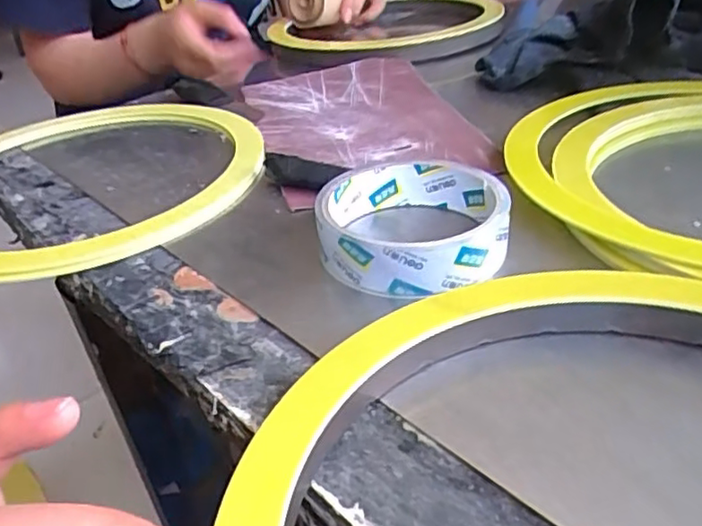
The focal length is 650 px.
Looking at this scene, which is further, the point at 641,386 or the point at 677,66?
the point at 677,66

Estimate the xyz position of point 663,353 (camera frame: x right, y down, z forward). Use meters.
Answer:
(0.114, 0.033, 0.236)

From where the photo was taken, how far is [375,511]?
0.191 metres

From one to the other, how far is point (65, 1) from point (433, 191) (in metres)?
0.646

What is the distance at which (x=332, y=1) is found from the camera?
0.661 metres

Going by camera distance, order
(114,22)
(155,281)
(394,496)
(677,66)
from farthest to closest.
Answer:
(114,22) > (677,66) > (155,281) > (394,496)

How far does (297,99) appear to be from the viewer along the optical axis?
497 millimetres

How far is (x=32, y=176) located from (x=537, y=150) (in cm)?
31.2

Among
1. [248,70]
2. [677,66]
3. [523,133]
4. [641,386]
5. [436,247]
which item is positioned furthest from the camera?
[248,70]

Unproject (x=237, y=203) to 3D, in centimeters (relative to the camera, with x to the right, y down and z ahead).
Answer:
(-6.4, -3.3, 36.3)

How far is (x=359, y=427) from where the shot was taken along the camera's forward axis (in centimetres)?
21.8

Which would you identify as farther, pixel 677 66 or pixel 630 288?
pixel 677 66

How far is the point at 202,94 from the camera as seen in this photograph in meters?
0.481

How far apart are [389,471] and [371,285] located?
9.4 centimetres

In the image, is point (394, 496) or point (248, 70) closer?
point (394, 496)

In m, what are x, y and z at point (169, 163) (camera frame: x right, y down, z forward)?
(-0.115, -0.063, 0.411)

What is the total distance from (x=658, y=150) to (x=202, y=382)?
0.985 feet

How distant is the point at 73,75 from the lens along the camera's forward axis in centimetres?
77.7

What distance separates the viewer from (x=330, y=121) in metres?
0.451

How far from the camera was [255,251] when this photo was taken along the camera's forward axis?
31.7 cm

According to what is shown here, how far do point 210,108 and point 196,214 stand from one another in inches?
6.09

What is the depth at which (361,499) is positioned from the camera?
195 millimetres

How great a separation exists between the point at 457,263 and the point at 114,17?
664 mm
